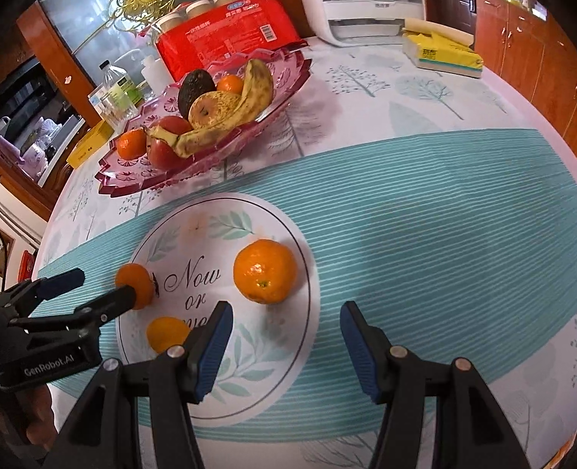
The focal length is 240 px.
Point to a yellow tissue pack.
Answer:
(443, 56)

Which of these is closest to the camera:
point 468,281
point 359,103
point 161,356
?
point 161,356

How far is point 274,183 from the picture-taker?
208 mm

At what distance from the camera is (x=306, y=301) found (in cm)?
15.1

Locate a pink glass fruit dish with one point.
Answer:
(132, 182)

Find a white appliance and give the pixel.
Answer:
[361,8]

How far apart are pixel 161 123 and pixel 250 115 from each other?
0.328 ft

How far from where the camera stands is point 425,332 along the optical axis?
0.395 ft

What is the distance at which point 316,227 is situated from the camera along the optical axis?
0.577ft

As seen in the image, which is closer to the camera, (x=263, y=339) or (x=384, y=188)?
(x=263, y=339)

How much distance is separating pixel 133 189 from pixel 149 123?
196mm

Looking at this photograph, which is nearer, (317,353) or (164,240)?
(317,353)

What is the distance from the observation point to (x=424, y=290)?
13.3 cm

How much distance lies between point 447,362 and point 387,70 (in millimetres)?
389

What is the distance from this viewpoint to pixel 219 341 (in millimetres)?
92

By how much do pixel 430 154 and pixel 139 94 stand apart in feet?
2.22

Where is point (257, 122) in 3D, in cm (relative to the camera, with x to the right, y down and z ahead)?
(-2.1, -7.9, 15.0)

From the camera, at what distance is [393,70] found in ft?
0.91

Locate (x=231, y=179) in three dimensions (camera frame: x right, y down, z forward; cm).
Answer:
(-5.7, -5.6, 22.5)

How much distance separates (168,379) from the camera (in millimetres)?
58
